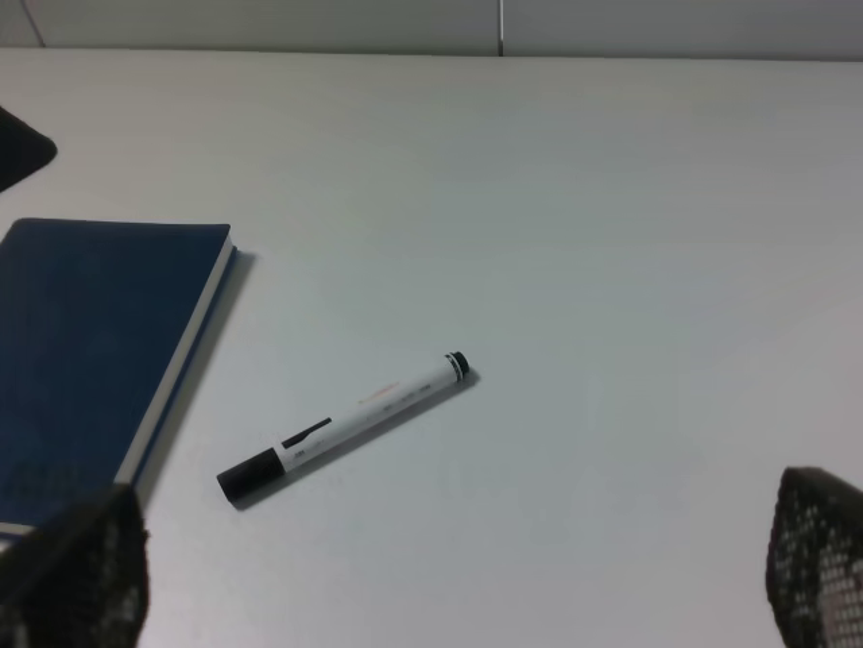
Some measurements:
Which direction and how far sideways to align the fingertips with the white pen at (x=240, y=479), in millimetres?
98 left
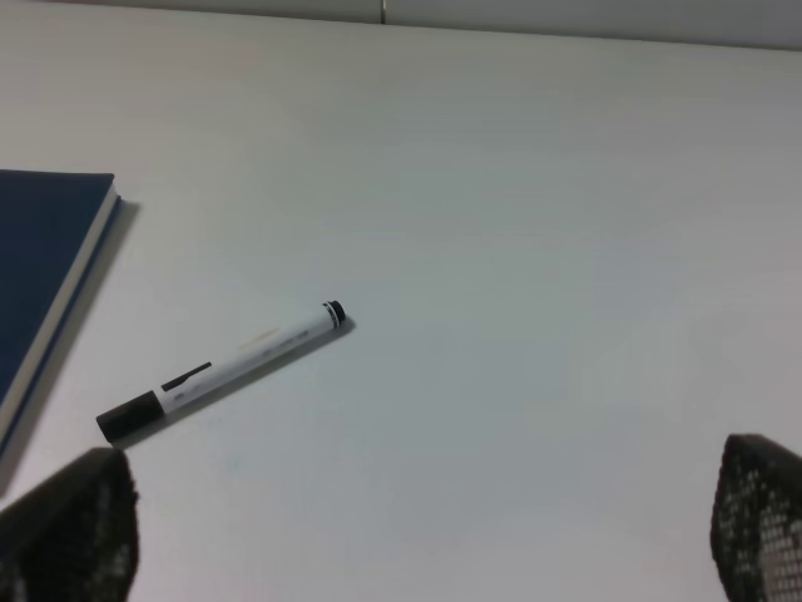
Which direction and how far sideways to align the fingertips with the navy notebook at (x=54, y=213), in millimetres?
218 left
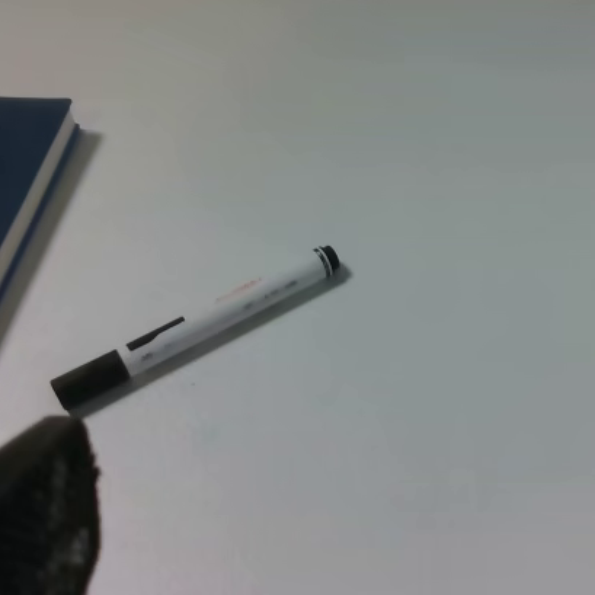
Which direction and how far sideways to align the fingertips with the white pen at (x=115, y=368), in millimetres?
133 left
